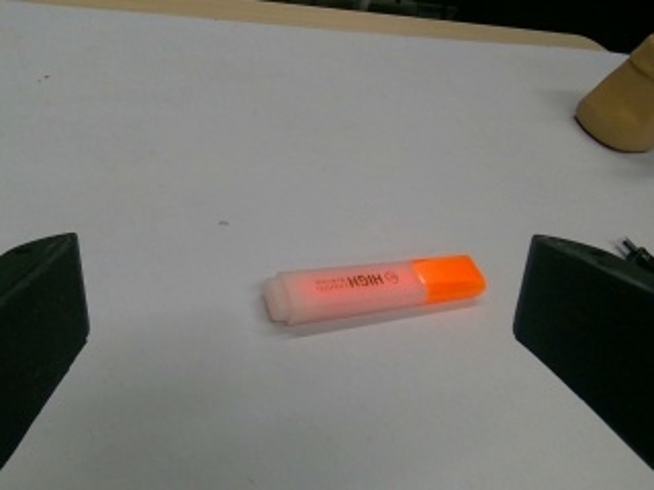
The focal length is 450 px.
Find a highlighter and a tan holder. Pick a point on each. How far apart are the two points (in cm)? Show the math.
Highlighter: pixel (315, 295), depth ≈ 20.4 cm
Tan holder: pixel (646, 99), depth ≈ 36.4 cm
Difference in the image plane ≈ 32.4 cm
Depth difference = 36.4 − 20.4 = 16.0 cm
Distance = √(difference in the image plane² + depth difference²) = √(32.4² + 16.0²) = 36.1 cm
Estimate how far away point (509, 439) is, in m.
0.195
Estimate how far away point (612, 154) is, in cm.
38.9
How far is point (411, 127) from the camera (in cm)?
34.4
